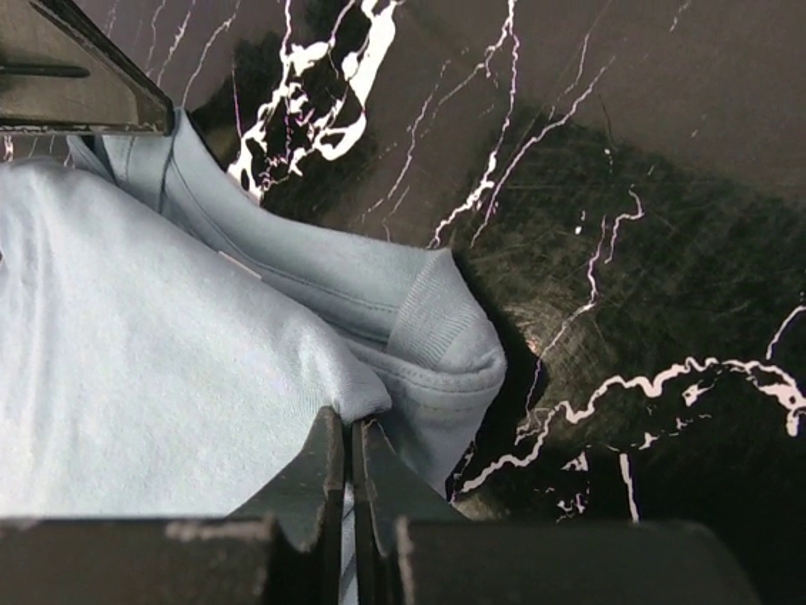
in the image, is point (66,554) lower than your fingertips yes
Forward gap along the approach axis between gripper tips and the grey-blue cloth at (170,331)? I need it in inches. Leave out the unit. 1.8
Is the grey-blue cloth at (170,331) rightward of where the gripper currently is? no
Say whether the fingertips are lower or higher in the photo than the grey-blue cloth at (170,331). lower
